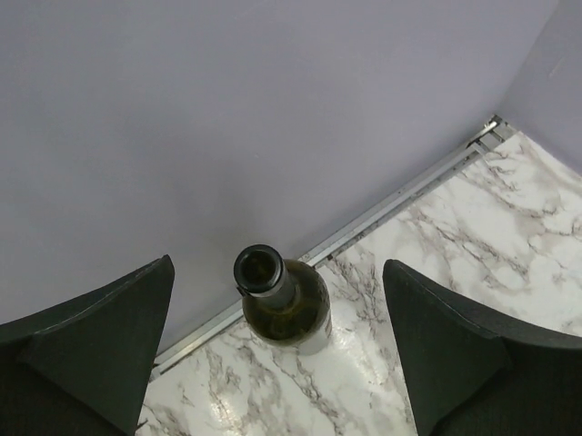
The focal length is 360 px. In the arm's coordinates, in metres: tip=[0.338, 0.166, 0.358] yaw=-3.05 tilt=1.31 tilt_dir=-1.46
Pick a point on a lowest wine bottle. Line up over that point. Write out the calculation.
Lowest wine bottle: pixel (297, 313)
Where the gripper would land: (300, 323)
Offset right in the image ≈ -0.001 m
Offset up in the image ≈ 0.006 m
Image right, in the arm's axes = (cos(yaw), sin(yaw)) = (cos(-3.05), sin(-3.05)) = (-0.996, -0.091)
Image up, in the arm's axes = (-sin(yaw), cos(yaw)) = (0.091, -0.996)
Move = offset right × image right + offset up × image up = -0.001 × (-0.996, -0.091) + 0.006 × (0.091, -0.996) = (0.002, -0.006) m
Target = tip + move = (0.338, 0.166) + (0.002, -0.006) = (0.340, 0.160) m
Length of the move = √(0.002² + (-0.006)²) = 0.006 m
Lined up before the move (within 0.02 m)? 0.006 < 0.02, so yes
